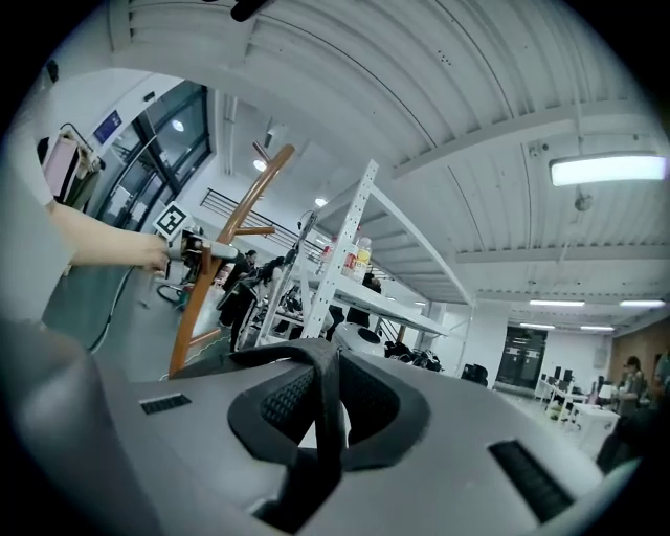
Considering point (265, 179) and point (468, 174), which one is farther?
point (468, 174)

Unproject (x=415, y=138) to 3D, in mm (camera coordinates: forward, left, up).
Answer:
(1082, -706, 1183)

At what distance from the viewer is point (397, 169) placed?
1429 millimetres

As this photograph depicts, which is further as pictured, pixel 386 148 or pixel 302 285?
pixel 386 148

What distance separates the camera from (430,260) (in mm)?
1000

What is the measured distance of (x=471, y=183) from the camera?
47.92 inches

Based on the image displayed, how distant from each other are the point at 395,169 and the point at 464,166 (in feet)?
2.306

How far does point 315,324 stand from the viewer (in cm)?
47.0

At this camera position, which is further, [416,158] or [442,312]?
[442,312]

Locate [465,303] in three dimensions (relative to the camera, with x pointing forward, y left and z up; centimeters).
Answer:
(154.0, -152.1, -37.8)

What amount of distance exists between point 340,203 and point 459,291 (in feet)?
4.370

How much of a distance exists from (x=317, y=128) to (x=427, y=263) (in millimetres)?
1448

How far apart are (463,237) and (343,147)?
2.128m

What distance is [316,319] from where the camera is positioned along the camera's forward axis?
0.472 metres

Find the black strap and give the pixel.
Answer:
(283, 353)

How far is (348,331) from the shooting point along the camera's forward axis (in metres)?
1.118

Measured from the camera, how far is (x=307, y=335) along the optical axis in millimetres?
455

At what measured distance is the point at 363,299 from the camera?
1.872 ft
